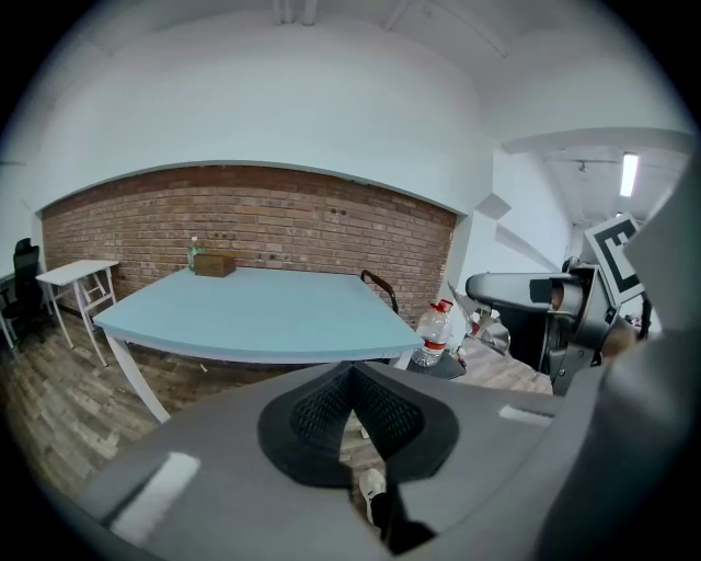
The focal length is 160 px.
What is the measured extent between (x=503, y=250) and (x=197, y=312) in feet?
8.687

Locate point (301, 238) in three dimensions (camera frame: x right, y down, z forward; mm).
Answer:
(-327, -279, 1063)

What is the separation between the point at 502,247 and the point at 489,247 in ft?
1.717

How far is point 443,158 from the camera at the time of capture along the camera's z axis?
98.7cm

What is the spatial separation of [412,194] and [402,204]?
0.116 m

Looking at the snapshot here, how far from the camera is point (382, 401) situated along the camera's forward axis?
74 millimetres

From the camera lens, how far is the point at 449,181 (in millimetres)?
1060

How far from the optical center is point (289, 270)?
1102 millimetres

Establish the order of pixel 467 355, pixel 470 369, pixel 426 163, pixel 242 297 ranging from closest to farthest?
pixel 242 297 → pixel 426 163 → pixel 470 369 → pixel 467 355

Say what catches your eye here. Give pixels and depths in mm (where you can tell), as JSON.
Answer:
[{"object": "dark chair", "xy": [379, 288]}, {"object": "brown box", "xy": [215, 264], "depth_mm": 737}]

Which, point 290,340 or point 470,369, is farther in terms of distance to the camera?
point 470,369

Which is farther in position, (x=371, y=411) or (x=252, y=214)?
(x=252, y=214)

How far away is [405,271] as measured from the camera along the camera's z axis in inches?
53.03

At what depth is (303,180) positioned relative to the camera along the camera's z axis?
0.955m

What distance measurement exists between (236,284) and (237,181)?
26.86 inches

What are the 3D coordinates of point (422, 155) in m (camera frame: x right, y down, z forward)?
(0.505, -0.882, 0.949)

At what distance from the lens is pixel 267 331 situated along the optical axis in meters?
0.449

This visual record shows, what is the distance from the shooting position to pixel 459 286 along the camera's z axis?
1.322 meters
